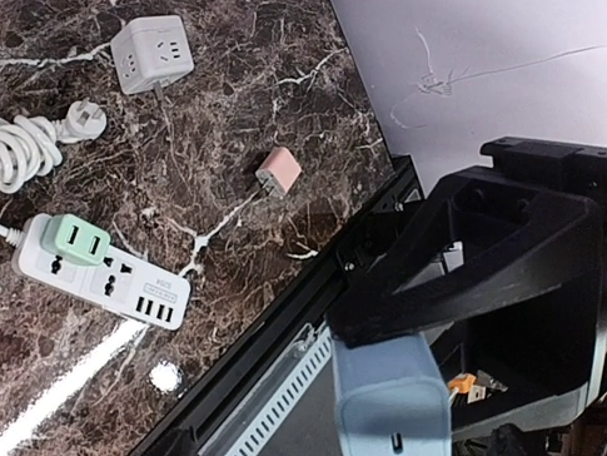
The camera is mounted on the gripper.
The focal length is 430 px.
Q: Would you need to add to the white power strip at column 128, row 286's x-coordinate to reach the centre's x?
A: Yes
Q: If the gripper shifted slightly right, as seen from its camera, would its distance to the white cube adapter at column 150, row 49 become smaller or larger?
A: Larger
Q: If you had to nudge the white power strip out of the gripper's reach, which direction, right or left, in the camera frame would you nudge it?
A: Left
